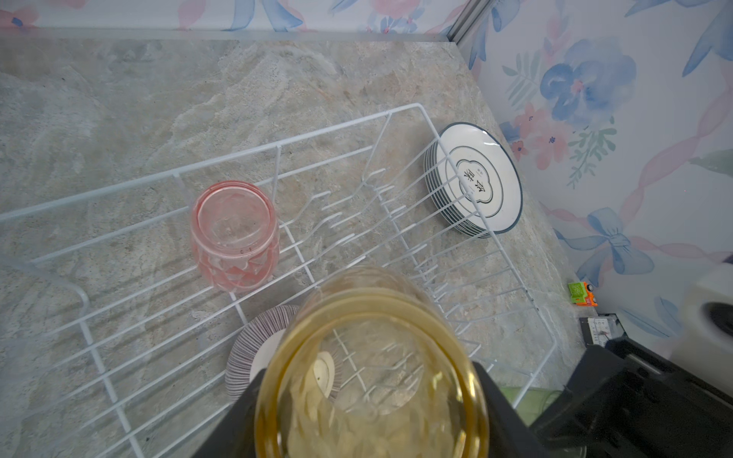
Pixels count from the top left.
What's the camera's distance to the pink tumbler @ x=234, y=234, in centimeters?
20.3 centimeters
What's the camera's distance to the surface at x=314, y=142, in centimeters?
38.8 centimeters
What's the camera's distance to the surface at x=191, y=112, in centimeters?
32.6 centimeters
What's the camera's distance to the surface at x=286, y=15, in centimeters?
42.6 centimeters
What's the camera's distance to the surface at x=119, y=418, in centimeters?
22.8 centimeters
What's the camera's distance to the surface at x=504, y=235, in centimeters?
50.5 centimeters
